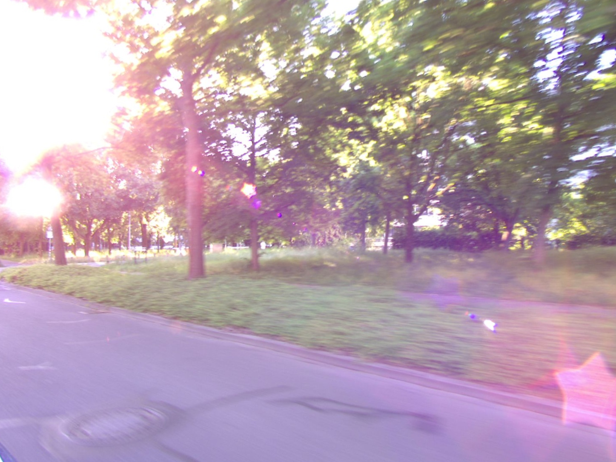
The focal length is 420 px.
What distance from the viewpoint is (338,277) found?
13891 mm

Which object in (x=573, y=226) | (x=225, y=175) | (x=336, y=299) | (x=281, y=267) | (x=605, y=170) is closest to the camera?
(x=336, y=299)

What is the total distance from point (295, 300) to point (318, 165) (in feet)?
38.9

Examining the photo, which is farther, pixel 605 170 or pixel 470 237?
pixel 470 237

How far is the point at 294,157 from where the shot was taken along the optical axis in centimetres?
1820

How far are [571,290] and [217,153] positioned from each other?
1242cm

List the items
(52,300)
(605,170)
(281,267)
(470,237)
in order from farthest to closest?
(470,237)
(281,267)
(52,300)
(605,170)

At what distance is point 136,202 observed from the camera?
4078 centimetres

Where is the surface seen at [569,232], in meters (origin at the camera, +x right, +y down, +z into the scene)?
(18.24, 0.08, 28.74)

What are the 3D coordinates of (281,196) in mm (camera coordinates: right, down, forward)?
(-1095, -1379, 17801)

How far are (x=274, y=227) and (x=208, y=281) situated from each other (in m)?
11.8

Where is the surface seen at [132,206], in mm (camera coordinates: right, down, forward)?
(-15752, -2145, 39160)

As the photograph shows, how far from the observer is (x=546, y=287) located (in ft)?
32.4

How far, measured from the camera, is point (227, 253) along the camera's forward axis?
2497cm

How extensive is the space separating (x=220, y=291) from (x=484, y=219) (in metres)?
27.8

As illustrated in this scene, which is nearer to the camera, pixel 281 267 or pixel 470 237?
pixel 281 267

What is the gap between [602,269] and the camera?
1346 centimetres

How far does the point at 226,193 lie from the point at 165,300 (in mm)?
11283

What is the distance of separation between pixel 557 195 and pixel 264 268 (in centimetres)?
1306

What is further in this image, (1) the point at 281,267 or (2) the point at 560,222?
(2) the point at 560,222

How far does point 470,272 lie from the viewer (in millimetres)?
12995

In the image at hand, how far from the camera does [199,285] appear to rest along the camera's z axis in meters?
10.3

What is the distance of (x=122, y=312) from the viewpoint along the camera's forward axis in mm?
10352
